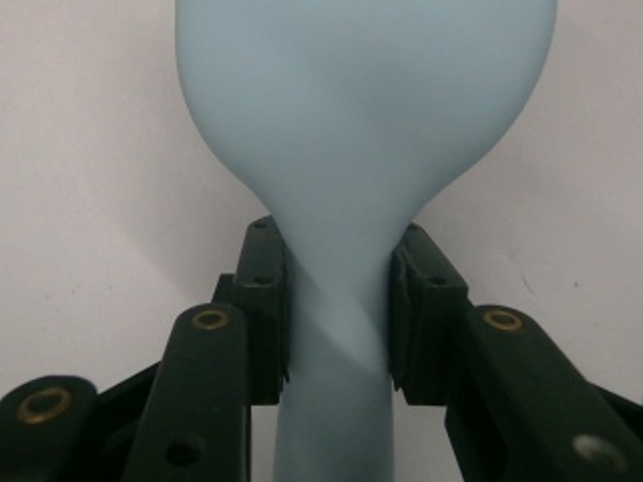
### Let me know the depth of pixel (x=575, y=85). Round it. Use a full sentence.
The photo places pixel (x=575, y=85) at a depth of 16 centimeters.

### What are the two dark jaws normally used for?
gripping and holding objects

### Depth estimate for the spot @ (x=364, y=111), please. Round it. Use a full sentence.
From the lens, the spot @ (x=364, y=111) is about 8 centimeters away.

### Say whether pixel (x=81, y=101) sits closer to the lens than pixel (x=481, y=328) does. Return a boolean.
False

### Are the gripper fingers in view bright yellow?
No, they're black or very dark.

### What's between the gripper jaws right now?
the narrow part of a smooth, pale blue object

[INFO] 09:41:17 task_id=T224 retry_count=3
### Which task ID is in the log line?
T224

